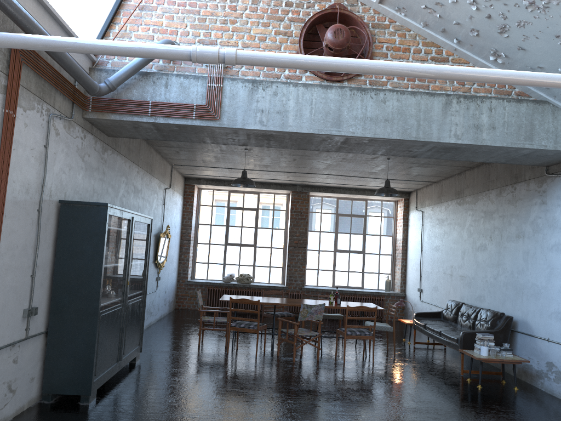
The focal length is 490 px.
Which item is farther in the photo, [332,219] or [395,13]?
[332,219]

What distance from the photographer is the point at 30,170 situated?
5.00m

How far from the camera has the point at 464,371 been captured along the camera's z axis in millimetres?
8011

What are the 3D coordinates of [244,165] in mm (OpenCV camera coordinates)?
(-881, -1096, 11925)

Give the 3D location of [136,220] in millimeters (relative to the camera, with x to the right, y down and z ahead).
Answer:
(-2085, 139, 7045)

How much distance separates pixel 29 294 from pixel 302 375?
13.4 ft

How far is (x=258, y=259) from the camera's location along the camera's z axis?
50.2ft

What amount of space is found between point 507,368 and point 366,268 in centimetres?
712

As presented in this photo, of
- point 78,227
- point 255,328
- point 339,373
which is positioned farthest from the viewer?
point 255,328

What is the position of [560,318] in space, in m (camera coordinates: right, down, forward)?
(4.07, 1.56, 7.05)

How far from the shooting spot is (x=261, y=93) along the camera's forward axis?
6.39 m

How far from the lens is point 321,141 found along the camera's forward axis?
679cm

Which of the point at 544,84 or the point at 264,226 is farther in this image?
the point at 264,226

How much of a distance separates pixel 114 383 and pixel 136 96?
3769mm

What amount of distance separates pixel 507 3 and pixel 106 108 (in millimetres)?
4911

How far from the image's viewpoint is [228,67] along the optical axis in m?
6.52

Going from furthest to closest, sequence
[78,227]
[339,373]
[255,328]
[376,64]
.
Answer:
[255,328] > [339,373] > [78,227] > [376,64]

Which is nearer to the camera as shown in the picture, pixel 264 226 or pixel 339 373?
pixel 339 373

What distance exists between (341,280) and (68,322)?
35.3ft

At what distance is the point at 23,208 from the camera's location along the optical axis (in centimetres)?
490

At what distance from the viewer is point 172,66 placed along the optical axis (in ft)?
21.3

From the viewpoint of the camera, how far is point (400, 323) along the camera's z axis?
551 inches

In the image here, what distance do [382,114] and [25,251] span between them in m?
4.55
